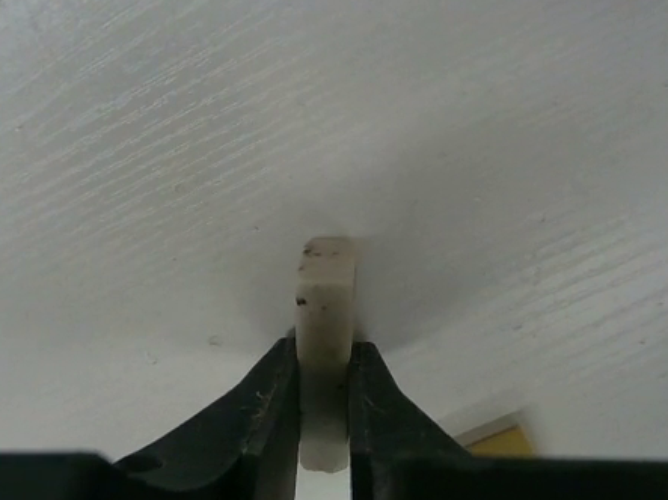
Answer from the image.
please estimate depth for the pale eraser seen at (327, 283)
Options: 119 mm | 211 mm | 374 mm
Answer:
119 mm
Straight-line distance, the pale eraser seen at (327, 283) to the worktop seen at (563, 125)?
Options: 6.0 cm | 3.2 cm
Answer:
6.0 cm
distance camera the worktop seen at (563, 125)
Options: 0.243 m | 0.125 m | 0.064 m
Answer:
0.125 m
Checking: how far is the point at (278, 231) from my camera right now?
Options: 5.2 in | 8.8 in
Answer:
5.2 in
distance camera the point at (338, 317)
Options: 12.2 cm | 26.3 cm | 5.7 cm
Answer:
12.2 cm
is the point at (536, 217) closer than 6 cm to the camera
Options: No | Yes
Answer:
No
